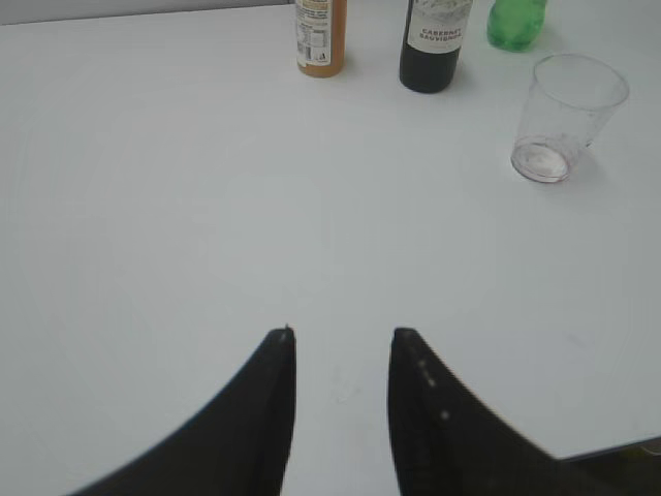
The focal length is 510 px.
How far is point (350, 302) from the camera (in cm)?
35.9
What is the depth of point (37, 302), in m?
0.340
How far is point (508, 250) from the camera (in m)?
0.396
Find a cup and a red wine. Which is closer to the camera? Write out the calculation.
Cup: at (566, 117), depth ≈ 38.7 cm
Red wine: at (435, 44), depth ≈ 47.4 cm
Depths: 38.7 < 47.4
Answer: cup
